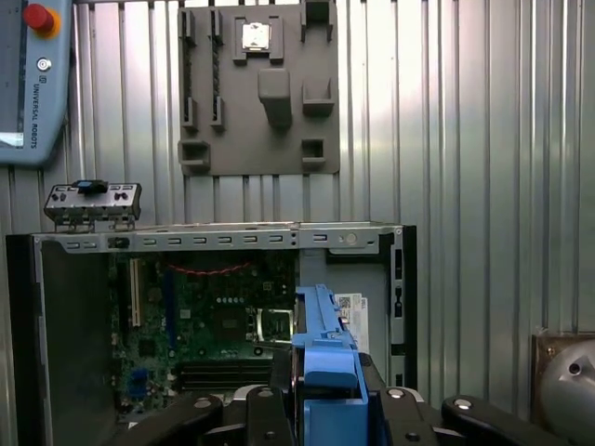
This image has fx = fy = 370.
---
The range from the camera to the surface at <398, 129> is 48 centimeters.
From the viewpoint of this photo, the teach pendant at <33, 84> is 45 centimeters away.
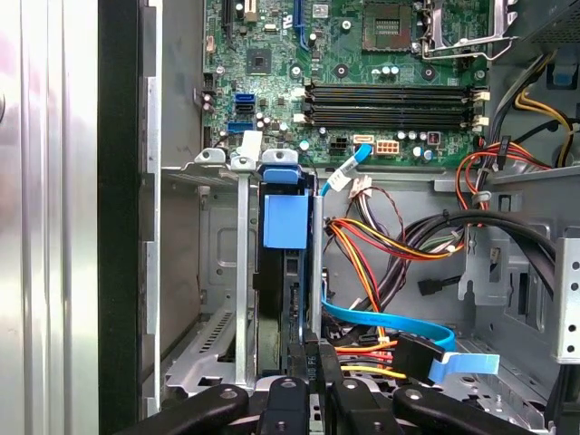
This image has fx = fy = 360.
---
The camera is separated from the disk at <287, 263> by 18 centimeters.
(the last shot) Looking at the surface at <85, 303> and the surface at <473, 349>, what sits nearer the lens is the surface at <473, 349>.
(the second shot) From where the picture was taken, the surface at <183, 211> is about 28 centimeters away.
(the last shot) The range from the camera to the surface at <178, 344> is 24 centimeters.
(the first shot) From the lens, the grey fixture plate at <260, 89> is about 34 centimeters away.
